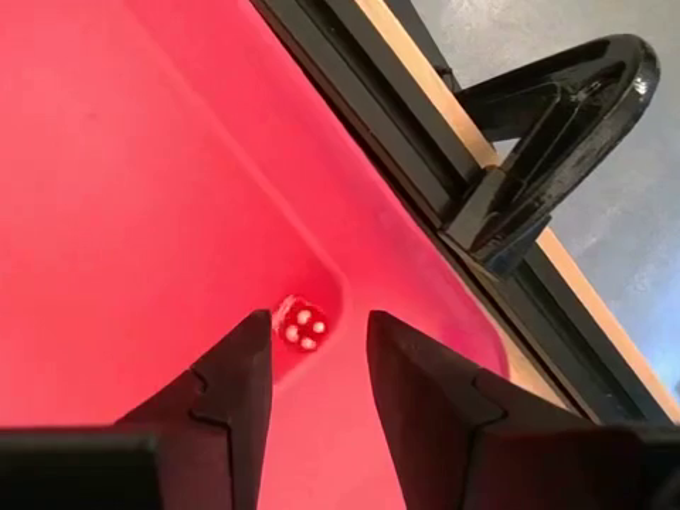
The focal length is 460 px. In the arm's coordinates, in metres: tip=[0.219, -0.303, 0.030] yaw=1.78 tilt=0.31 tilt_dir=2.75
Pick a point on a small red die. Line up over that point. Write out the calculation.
Small red die: pixel (301, 320)
Going straight down, the gripper lands at: (292, 297)
Offset right in the picture: about 0.002 m
Offset up in the picture: about -0.008 m
Picture right, in the arm's axes = (cos(yaw), sin(yaw)) = (cos(1.78), sin(1.78)) = (-0.208, 0.978)
Picture up, in the arm's axes = (-sin(yaw), cos(yaw)) = (-0.978, -0.208)
Move = offset right * picture right + offset up * picture up = 0.002 * (-0.208, 0.978) + (-0.008) * (-0.978, -0.208) = (0.007, 0.004) m
Target = tip + move = (0.219, -0.303) + (0.007, 0.004) = (0.226, -0.299) m
Distance to move = sqrt(0.007^2 + 0.004^2) = 0.008 m
Lined up before the move (within 0.02 m)? 0.008 < 0.02, so yes
